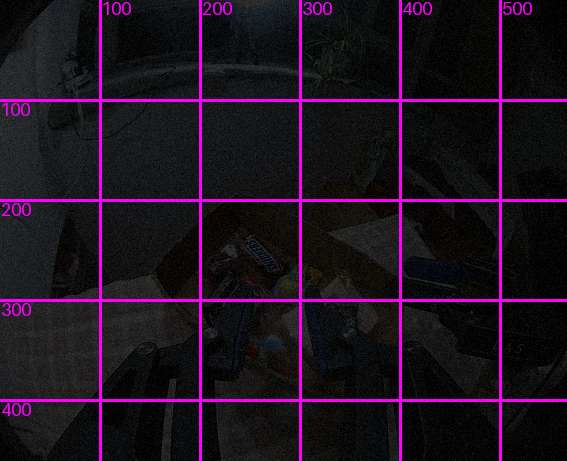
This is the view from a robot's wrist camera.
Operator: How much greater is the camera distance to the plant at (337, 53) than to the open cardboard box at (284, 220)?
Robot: 14.8 cm.
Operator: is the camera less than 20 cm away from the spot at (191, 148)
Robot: No.
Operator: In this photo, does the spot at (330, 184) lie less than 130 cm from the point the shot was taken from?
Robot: Yes.
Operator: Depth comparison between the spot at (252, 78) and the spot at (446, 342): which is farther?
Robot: The spot at (252, 78).
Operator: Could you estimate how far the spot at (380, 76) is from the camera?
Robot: 134.5 cm.
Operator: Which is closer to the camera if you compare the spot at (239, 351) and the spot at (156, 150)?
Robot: The spot at (239, 351).
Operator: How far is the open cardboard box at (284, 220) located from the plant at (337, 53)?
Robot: 53.6 cm.
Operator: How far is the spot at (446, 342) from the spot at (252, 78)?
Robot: 70.9 cm.
